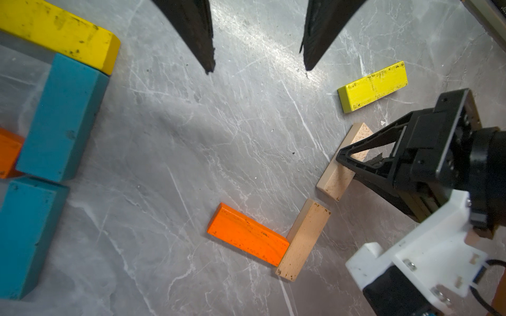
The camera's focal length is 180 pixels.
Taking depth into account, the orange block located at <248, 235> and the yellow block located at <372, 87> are 216 mm apart.
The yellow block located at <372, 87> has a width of 30 mm.
